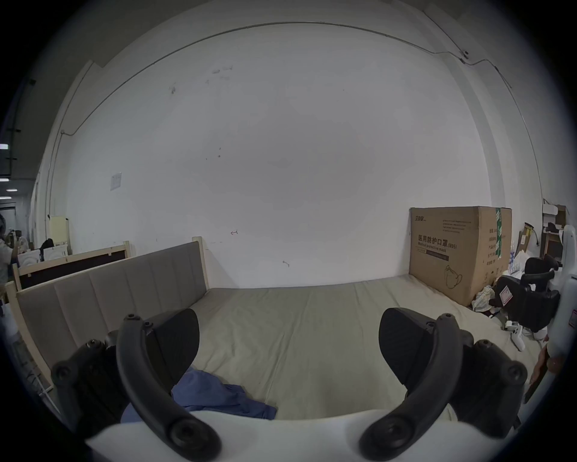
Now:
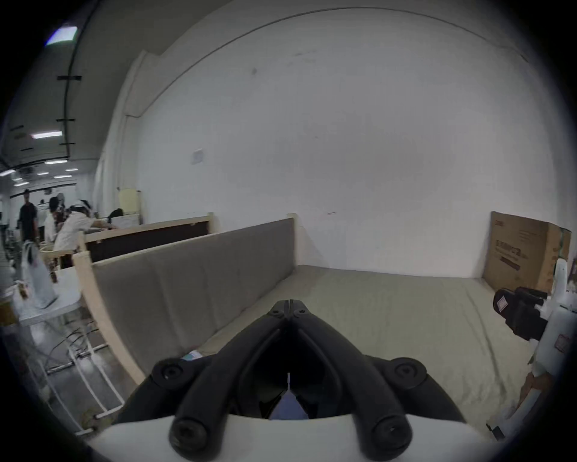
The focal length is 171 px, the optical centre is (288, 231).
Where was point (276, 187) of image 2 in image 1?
[182, 210]
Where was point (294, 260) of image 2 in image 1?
[205, 284]
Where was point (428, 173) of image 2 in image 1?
[332, 179]
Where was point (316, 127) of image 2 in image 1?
[219, 145]
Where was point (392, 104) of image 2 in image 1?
[295, 115]
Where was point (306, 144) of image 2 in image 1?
[209, 164]
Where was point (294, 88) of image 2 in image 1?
[203, 107]
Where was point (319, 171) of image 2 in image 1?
[220, 190]
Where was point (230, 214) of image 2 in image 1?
[144, 241]
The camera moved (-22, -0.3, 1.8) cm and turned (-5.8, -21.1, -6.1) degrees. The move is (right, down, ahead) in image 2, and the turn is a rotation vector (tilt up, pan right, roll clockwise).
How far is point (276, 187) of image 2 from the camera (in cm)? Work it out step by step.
In image 1: (182, 210)
Lens distortion: too large to triangulate
Depth by eye ≈ 124.1 cm
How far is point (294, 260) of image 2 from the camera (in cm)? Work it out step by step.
In image 1: (205, 284)
Lens distortion: too large to triangulate
Depth by eye ≈ 117.8 cm
